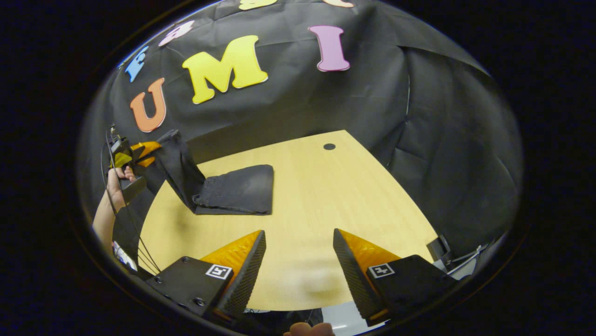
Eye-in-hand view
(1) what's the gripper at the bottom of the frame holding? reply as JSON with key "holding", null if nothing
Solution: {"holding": null}
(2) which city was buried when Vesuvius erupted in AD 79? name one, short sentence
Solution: Pompeii was buried by the eruption.
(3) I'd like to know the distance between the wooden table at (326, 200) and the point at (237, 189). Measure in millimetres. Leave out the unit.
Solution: 287
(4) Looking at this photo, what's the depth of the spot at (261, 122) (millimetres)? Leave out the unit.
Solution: 632
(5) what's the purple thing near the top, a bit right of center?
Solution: a letter I
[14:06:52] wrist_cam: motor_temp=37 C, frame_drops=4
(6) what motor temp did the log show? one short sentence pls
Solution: The motor temperature was 37 C.
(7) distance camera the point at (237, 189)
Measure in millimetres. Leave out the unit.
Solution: 465
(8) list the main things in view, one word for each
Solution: table, cloth, letters, gripper, hand
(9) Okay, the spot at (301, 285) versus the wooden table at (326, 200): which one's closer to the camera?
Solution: spot at (301, 285)
